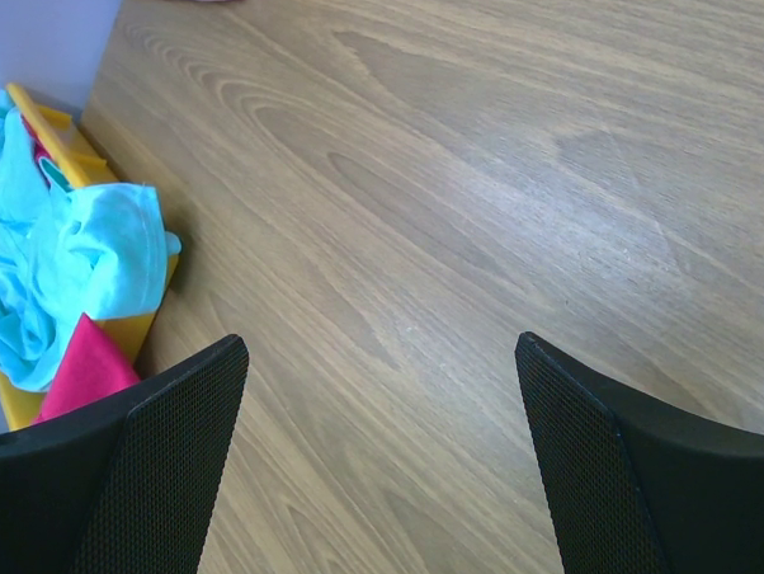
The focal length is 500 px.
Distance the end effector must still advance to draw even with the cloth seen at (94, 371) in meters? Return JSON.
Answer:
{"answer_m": 0.120}
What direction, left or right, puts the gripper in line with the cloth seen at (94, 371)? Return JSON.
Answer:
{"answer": "left"}
